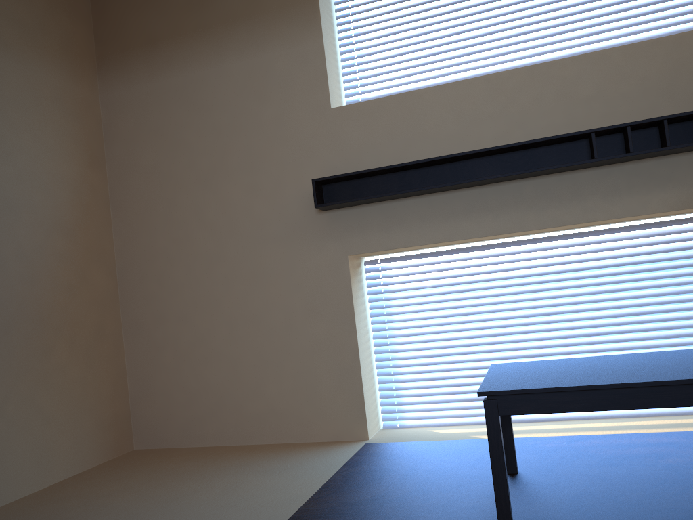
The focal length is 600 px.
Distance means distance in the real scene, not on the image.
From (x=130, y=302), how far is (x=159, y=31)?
2.31 m

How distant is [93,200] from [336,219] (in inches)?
82.4

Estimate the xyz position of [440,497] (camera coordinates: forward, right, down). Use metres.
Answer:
(3.08, 0.48, 1.14)

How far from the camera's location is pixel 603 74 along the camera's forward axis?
4025 mm

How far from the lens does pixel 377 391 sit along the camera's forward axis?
488 cm

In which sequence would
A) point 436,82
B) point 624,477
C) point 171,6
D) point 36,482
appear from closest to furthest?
point 624,477, point 36,482, point 436,82, point 171,6

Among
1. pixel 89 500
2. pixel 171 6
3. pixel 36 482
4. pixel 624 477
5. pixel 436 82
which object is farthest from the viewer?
pixel 171 6

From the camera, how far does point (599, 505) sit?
2.75 metres

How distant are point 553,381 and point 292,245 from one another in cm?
254

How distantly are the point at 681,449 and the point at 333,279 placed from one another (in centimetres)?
252

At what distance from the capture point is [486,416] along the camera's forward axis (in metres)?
2.63

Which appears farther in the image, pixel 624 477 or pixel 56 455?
pixel 56 455

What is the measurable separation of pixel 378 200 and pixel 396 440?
176 centimetres

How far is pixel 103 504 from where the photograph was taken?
3631 mm

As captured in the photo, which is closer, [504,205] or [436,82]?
[504,205]

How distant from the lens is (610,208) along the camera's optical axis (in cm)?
401

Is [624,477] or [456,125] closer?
[624,477]

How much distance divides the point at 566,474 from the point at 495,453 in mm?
854

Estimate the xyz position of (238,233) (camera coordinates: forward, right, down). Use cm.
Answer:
(484, -87, -34)

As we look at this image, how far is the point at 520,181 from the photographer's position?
4.19 m

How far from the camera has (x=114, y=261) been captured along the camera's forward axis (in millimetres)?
5167

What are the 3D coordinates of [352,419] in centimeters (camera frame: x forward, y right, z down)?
(454, 4, 109)

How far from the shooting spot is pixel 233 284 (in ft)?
15.9
